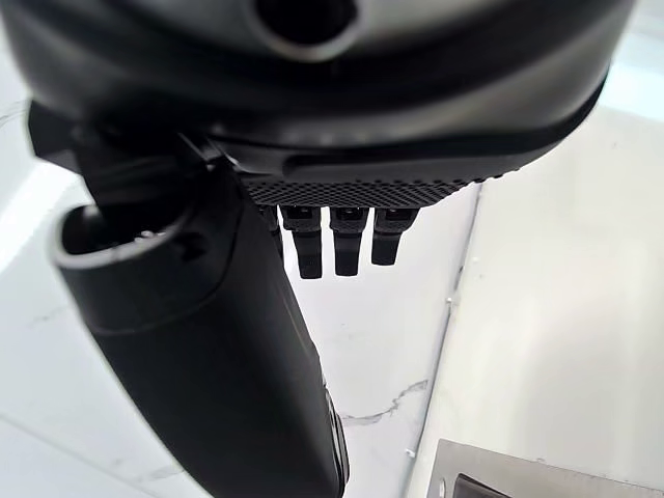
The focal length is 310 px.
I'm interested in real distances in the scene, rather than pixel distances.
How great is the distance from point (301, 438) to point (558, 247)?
0.400 metres

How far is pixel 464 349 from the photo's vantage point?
1.435ft

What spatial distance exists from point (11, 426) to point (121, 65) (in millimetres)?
569

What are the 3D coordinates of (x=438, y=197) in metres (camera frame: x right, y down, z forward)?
(0.031, -0.019, 0.091)

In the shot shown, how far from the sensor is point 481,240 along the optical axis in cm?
47.7

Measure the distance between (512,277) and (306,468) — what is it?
414mm

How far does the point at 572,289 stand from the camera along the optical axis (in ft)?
1.072

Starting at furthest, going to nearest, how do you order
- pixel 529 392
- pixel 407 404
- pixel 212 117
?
1. pixel 407 404
2. pixel 529 392
3. pixel 212 117

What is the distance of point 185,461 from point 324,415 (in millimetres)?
33

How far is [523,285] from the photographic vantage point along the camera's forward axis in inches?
15.18

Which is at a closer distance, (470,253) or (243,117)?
(243,117)

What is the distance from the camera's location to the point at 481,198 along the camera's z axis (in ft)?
1.664

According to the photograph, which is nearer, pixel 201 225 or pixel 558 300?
pixel 201 225

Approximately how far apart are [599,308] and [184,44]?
38.0 cm

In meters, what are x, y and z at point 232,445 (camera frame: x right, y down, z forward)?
(-0.019, 0.036, 0.062)

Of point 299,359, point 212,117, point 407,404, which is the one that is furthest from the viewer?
point 407,404

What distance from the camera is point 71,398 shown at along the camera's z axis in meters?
0.413

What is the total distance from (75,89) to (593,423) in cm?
36.1

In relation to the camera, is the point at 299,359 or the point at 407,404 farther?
the point at 407,404

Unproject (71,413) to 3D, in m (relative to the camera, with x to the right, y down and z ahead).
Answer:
(-0.340, 0.198, 0.406)

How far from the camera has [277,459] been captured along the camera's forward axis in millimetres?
67

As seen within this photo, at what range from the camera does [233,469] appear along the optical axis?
0.065m

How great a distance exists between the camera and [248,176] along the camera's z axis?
0.074 m
